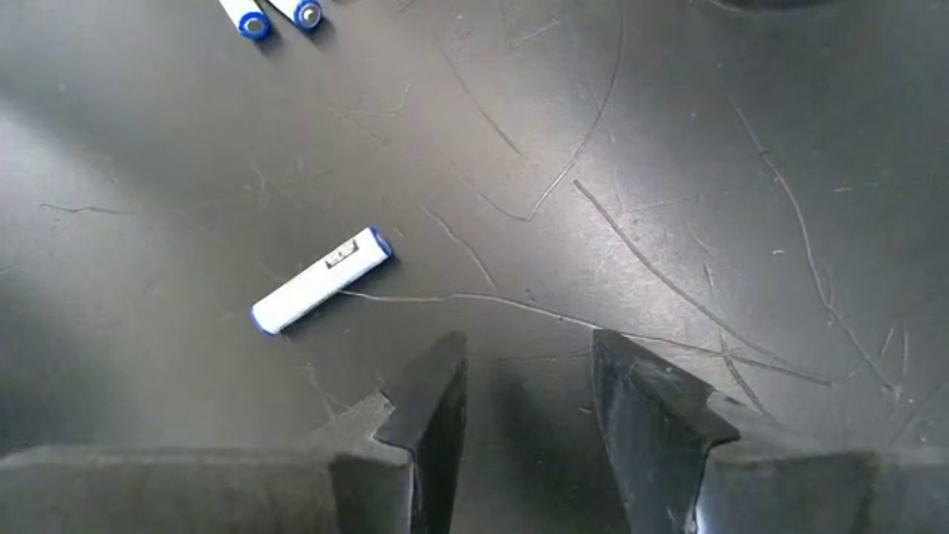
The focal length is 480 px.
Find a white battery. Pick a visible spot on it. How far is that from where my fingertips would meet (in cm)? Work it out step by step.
Where the fingertips would meet: at (525, 352), depth ≈ 10.9 cm
White battery: at (364, 251), depth ≈ 13.4 cm
Ahead = object depth − fingertip depth = 13.4 − 10.9 = 2.5 cm
Right of the fingertips ≈ -4.2 cm
Down from the fingertips ≈ -2.4 cm
Straight-line distance = √(ahead² + right² + down²) = √(2.5² + (-4.2)² + (-2.4)²) = 5.4 cm
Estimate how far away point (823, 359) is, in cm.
11.4
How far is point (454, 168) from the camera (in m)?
0.15
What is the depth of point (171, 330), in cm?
15.4
